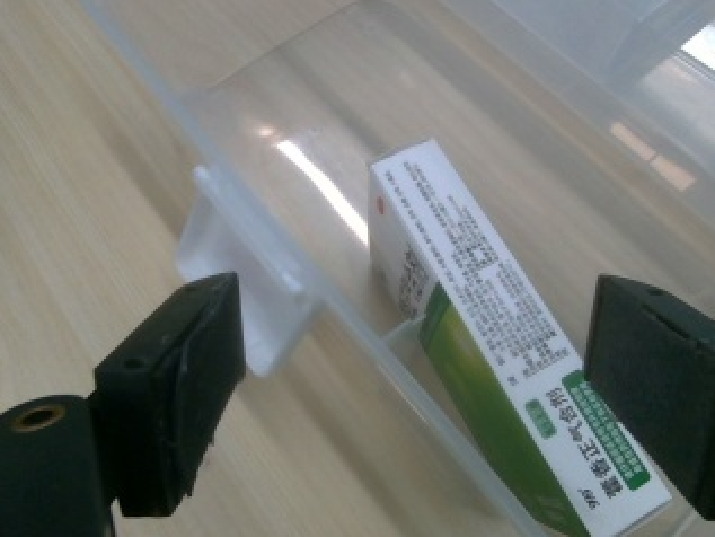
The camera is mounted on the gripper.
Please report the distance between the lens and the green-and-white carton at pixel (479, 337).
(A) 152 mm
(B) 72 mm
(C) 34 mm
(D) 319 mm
(A)
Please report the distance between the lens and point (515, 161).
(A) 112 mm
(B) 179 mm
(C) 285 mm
(C)
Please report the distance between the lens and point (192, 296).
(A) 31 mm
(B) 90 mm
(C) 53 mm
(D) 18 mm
(B)
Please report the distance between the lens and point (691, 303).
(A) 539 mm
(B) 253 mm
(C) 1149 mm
(B)
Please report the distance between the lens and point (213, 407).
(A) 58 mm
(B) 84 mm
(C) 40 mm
(B)
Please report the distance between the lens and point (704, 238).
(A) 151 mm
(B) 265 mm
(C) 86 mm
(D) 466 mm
(B)
